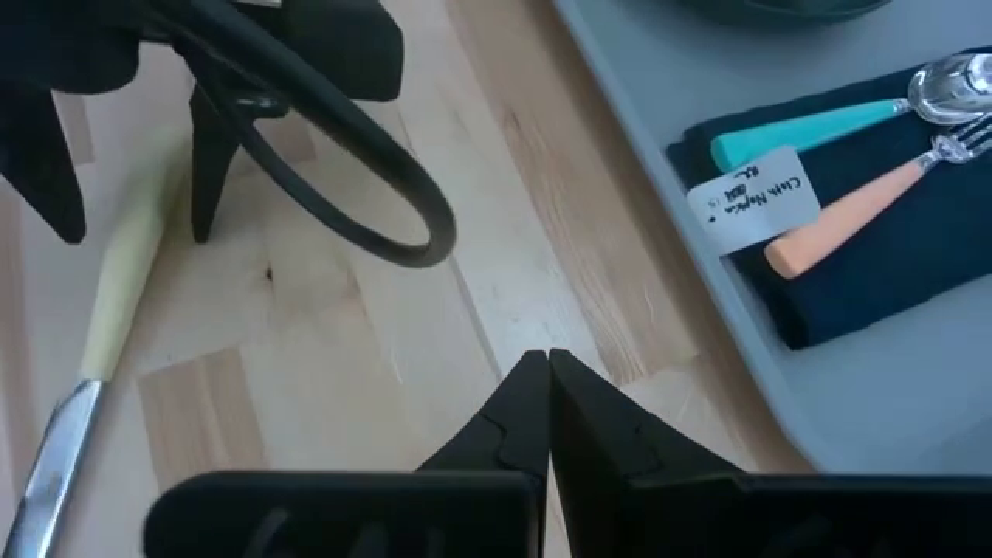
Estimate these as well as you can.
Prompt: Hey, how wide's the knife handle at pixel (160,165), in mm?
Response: 20 mm

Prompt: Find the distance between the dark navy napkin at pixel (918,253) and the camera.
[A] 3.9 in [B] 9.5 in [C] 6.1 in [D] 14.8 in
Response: B

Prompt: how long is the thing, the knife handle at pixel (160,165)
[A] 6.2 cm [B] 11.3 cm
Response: B

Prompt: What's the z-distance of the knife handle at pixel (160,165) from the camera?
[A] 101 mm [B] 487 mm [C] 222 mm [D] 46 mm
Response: C

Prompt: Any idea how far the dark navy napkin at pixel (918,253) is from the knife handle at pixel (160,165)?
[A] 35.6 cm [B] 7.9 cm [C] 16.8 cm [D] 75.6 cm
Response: A

